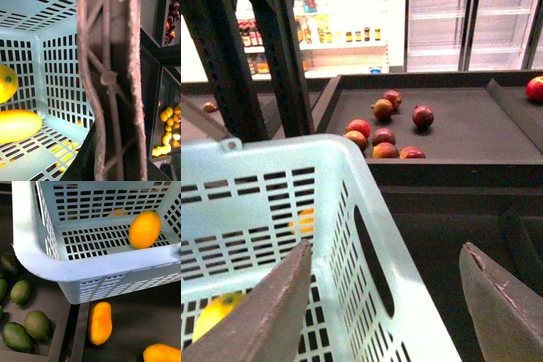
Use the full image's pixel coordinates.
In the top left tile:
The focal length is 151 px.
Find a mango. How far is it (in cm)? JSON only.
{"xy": [4, 126], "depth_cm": 24.4}
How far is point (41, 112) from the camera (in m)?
0.349
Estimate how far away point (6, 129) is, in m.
0.246
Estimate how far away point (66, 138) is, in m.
0.296
